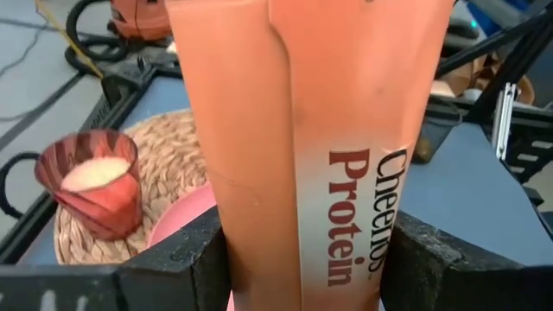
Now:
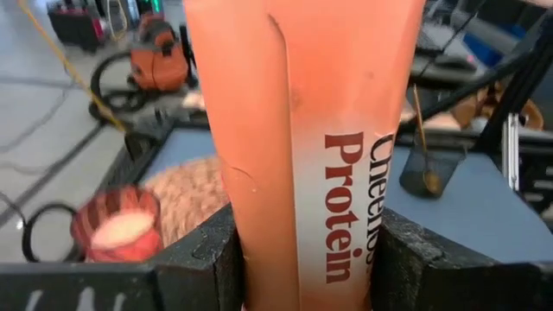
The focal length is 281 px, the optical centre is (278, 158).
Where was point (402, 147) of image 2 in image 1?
hidden
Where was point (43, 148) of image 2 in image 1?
[15, 94]
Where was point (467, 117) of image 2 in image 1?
[461, 87]
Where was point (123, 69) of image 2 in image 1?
[102, 13]
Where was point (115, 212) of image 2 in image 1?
[86, 157]
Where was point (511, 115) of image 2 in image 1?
[508, 84]
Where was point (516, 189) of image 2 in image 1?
[502, 159]
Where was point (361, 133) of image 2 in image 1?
moved
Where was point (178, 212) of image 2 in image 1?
[158, 161]
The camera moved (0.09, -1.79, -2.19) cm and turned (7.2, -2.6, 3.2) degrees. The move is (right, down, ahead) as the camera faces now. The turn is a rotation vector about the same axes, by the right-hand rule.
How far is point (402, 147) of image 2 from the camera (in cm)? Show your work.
Same point in image 1: hidden, so can't triangulate
Estimated depth ~ 64.5 cm
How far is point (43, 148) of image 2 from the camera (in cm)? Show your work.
Same point in image 1: (15, 94)
Lens distortion: small
Without the rotation = (15, 94) rotated by (-7.2, 2.6, -3.2) degrees = (40, 146)
Shift in x = 40 - 43 = -3 px, too small to triangulate
Estimated depth ~ 188.9 cm
